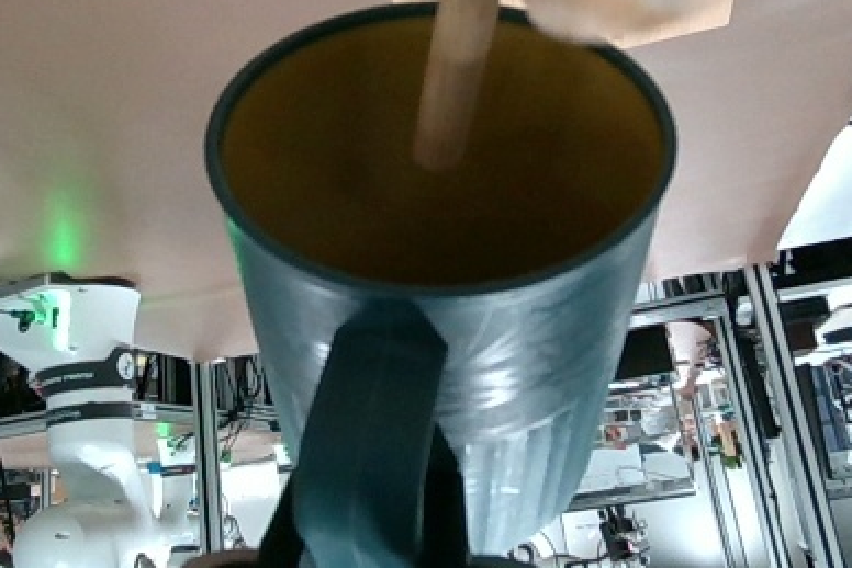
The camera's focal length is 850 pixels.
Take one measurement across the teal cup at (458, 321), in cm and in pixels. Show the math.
True span ≈ 6.7 cm
Edges: (266, 369), (639, 277)
Apparent span = √((639 - 266)² + (369 - 277)²) = 384 px
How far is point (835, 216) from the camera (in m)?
1.399
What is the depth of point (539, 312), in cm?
12.3
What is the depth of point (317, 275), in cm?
12.0
